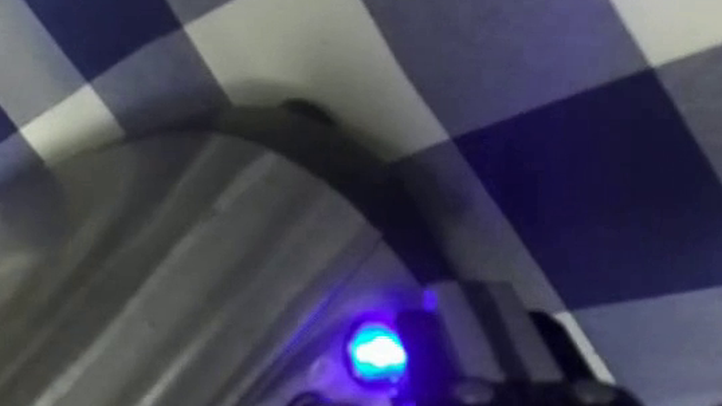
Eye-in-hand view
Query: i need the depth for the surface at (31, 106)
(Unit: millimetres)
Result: Estimated at 259 millimetres.
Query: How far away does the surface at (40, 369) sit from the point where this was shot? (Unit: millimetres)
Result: That's 144 millimetres.
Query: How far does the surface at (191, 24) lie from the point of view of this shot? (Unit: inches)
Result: Roughly 8.3 inches from the viewpoint.
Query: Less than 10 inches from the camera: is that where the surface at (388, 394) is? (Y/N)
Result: Y
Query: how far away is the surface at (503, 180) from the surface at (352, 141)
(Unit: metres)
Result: 0.033 metres or so.
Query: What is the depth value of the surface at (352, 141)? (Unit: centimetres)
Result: 20.8 centimetres.
